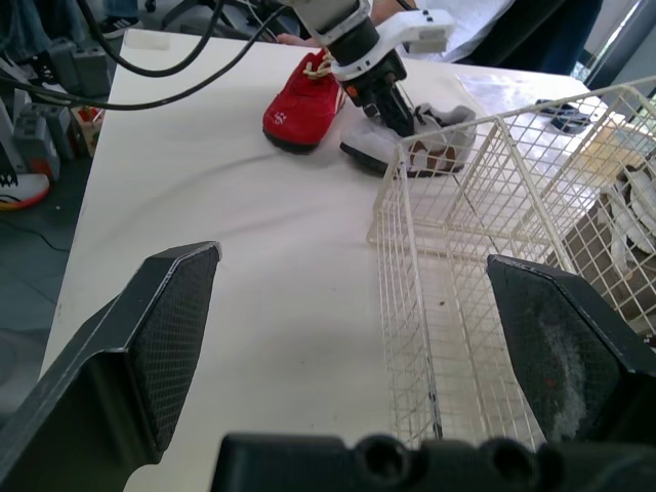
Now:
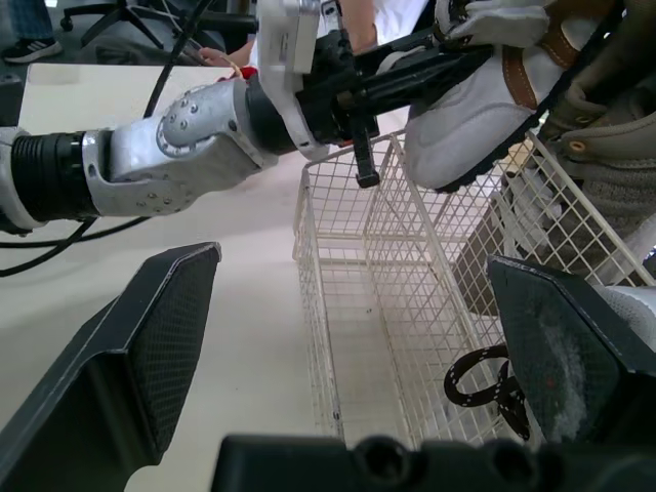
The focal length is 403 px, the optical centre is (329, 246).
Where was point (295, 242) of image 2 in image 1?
[373, 223]
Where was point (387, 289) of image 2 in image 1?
[467, 283]
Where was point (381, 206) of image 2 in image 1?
[470, 195]
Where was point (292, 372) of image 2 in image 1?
[363, 355]
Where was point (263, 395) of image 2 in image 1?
[332, 373]
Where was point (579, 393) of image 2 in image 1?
on the gripper
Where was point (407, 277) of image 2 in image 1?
hidden
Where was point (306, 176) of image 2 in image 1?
[401, 152]
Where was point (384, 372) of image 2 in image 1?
[461, 369]
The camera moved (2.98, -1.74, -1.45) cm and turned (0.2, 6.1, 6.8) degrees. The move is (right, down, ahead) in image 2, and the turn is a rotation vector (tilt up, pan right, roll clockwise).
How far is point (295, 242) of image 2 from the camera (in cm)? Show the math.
Same point in image 1: (373, 223)
Lens distortion: small
With the camera's turn undone = (373, 223) rotated by (-0.2, -6.1, -6.8) degrees = (327, 222)
Shift in x = 327 - 295 = 32 px
Pixels from centre = 327 - 329 = -2 px
Depth = (focal length × move right - pixels from centre × move ahead) / shift = (403 × 2.98 - (-2) × (-1.45)) / 32 = (1200.94 - 2.9) / 32 = 1198.04 / 32 = 37.4 cm
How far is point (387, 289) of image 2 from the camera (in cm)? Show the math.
Same point in image 1: (467, 283)
Lens distortion: small
With the camera's turn undone = (467, 283) rotated by (-0.2, -6.1, -6.8) degrees = (424, 270)
Shift in x = 424 - 387 = 37 px
Pixels from centre = 424 - 329 = 95 px
Depth = (focal length × move right - pixels from centre × move ahead) / shift = (403 × 2.98 - 95 × (-1.45)) / 37 = (1200.94 - (-137.75)) / 37 = 1338.69 / 37 = 36.2 cm
